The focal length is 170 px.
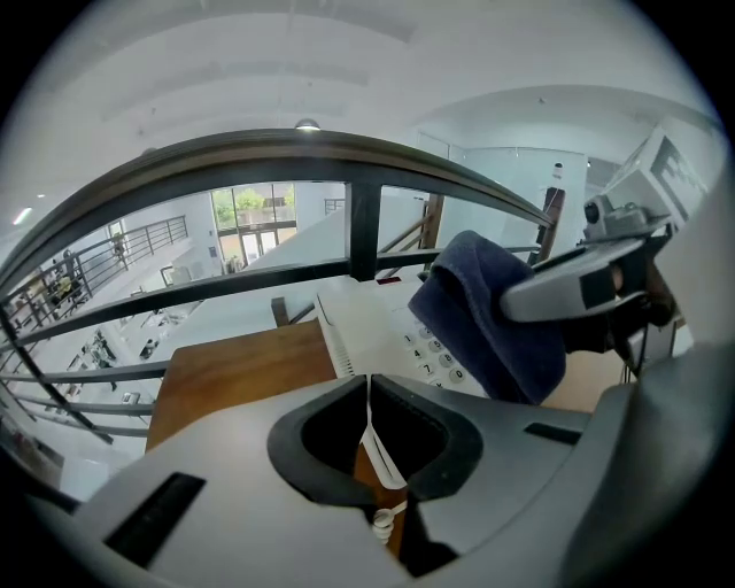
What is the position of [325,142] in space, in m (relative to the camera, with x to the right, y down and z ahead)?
(-0.060, -0.212, 0.194)

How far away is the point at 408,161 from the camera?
257 mm

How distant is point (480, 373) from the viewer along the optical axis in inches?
4.10

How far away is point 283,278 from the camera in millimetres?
308

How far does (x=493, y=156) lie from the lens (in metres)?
3.269

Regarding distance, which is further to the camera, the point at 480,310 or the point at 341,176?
the point at 341,176

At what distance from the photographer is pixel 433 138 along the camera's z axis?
3.430 metres

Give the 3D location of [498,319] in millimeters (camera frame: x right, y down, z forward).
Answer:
(90, 17, 103)

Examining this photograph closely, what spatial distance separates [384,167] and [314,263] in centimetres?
22.2

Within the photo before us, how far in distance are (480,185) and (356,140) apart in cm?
34.4

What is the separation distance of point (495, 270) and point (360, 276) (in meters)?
0.298

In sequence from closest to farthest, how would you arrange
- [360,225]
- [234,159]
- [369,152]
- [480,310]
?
[480,310], [234,159], [369,152], [360,225]

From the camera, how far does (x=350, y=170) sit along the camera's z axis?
0.240 meters

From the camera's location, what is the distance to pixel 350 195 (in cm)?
29.5

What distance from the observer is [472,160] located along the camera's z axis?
3.791m

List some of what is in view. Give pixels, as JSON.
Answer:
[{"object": "telephone", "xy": [371, 324]}, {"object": "thin white strip", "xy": [383, 449]}]

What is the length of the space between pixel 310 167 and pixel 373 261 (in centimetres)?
22.4

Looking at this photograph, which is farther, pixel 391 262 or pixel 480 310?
pixel 391 262
